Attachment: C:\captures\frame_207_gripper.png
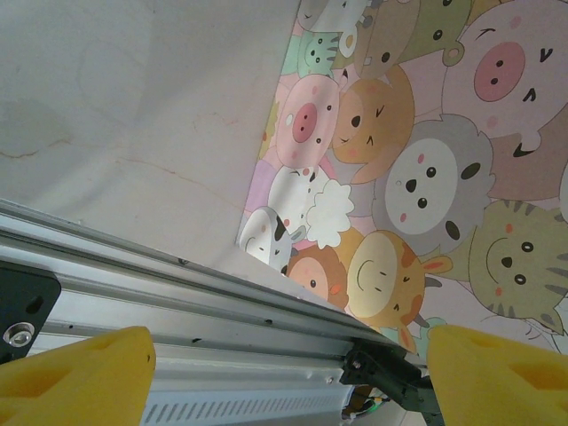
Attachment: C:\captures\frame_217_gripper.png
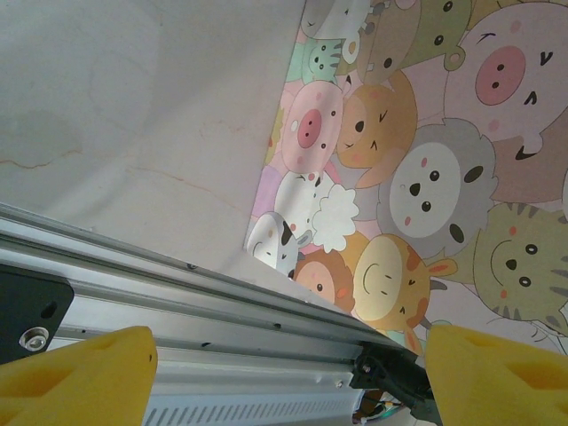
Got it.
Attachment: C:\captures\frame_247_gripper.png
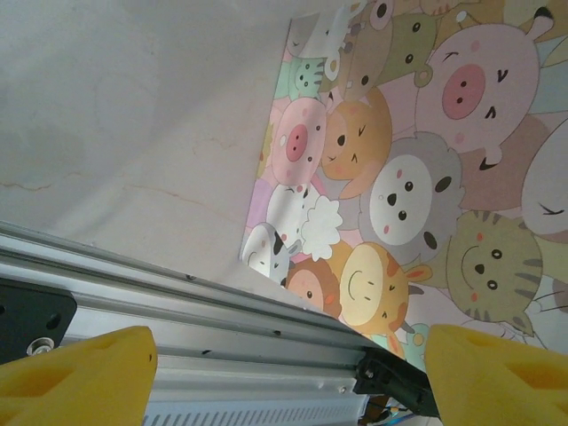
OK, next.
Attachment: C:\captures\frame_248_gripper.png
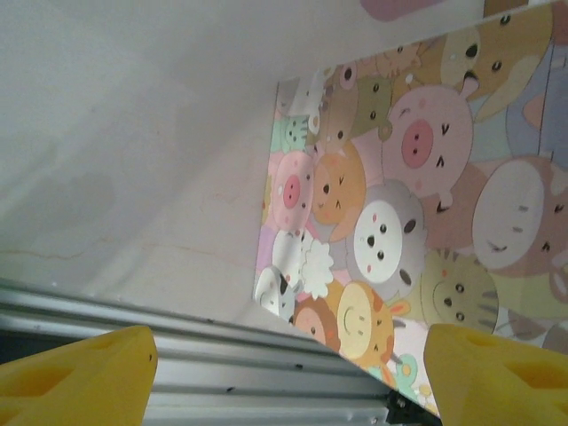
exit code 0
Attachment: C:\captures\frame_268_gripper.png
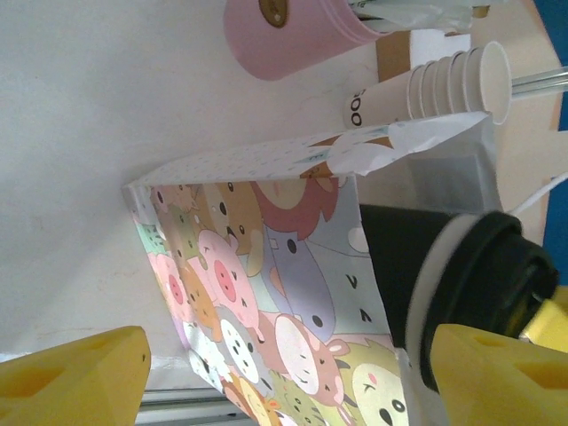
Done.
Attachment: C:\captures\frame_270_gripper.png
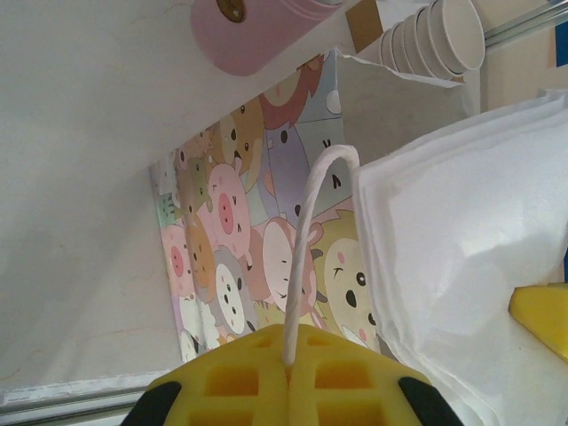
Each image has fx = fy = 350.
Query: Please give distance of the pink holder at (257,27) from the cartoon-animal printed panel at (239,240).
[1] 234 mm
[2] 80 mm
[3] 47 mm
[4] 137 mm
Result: [1]
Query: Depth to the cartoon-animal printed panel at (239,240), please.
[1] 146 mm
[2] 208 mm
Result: [2]
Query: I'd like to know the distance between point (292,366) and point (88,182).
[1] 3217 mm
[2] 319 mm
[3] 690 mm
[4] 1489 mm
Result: [2]
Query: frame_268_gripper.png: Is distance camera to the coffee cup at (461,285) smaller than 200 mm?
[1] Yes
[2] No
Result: [1]
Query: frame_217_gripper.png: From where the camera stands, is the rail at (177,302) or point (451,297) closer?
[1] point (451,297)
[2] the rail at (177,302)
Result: [1]
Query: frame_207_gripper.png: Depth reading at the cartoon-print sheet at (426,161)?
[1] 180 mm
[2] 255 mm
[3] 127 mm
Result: [1]
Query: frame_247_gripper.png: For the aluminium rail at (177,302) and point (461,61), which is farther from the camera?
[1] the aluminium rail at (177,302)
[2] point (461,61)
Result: [1]
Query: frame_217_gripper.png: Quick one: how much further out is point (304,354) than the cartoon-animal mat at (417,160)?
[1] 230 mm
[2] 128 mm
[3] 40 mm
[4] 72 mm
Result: [1]
